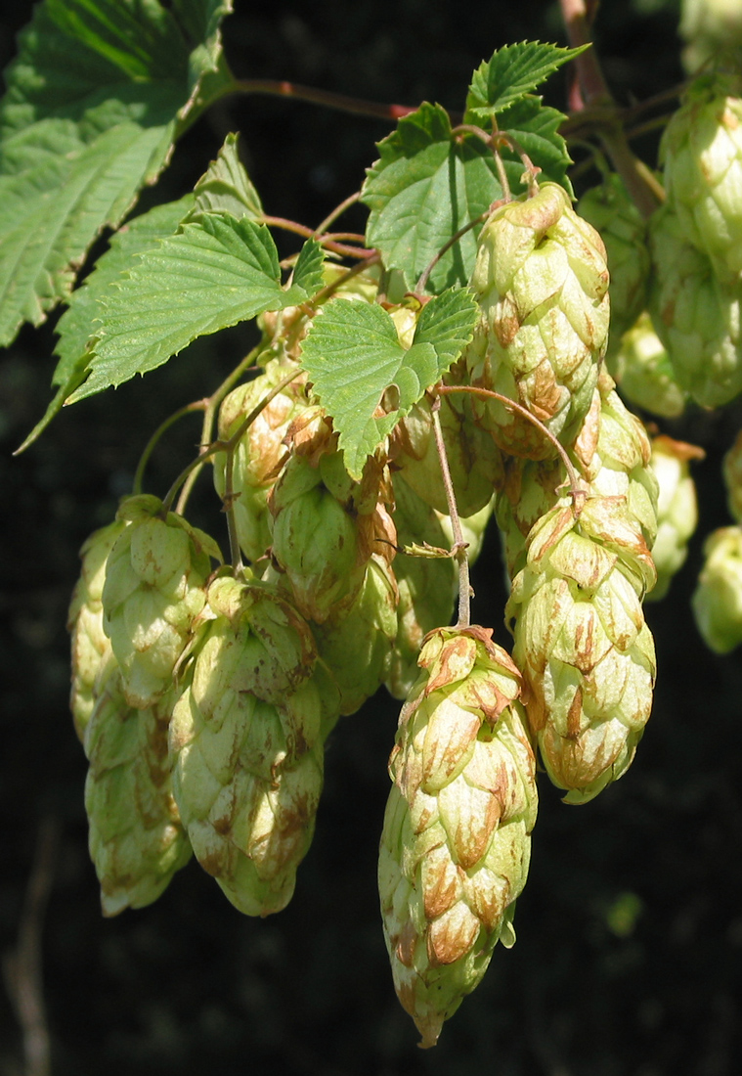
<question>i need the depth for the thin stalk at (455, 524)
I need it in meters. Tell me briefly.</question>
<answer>Roughly 0.194 metres.</answer>
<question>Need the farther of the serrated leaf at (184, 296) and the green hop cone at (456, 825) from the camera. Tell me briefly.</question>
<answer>The serrated leaf is the farther one.</answer>
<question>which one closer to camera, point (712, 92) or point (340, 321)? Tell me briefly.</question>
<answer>The closer one is point (340, 321).</answer>
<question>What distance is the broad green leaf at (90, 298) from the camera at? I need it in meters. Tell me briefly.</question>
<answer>Close to 0.236 metres.</answer>
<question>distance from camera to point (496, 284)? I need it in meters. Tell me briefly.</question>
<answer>Roughly 0.195 metres.</answer>
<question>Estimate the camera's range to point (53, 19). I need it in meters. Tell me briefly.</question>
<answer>0.294 metres from the camera.</answer>
